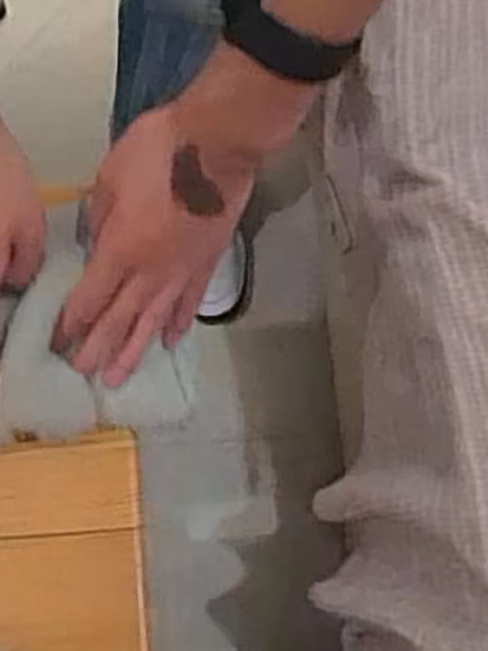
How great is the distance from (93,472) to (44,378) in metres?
0.071

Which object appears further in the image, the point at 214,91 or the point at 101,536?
the point at 101,536

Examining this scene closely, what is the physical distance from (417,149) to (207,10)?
0.724 ft

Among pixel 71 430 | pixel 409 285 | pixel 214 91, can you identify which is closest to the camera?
pixel 214 91

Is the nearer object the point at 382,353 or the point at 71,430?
the point at 71,430

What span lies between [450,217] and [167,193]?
254mm

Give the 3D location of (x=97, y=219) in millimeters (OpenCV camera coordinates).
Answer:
(-81, -59, 516)

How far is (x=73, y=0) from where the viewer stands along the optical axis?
3.998 ft

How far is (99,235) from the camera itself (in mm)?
512

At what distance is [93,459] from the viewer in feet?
1.804

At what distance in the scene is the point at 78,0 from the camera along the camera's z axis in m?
1.222

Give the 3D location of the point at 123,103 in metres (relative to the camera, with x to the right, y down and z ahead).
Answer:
(-0.124, -0.230, 0.962)

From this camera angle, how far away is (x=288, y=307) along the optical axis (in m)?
1.211

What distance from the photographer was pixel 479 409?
62.8 cm

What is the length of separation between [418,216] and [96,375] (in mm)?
268

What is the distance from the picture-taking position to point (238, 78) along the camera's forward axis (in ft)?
1.442

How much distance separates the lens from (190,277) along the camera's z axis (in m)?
0.531

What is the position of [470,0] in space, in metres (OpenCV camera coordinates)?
(0.170, -0.247, 0.734)

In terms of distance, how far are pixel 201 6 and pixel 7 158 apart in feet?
1.109

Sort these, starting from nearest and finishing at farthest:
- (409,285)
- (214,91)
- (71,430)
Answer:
(214,91) < (71,430) < (409,285)

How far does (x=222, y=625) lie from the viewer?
3.560 feet

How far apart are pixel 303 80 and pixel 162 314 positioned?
16.2 centimetres
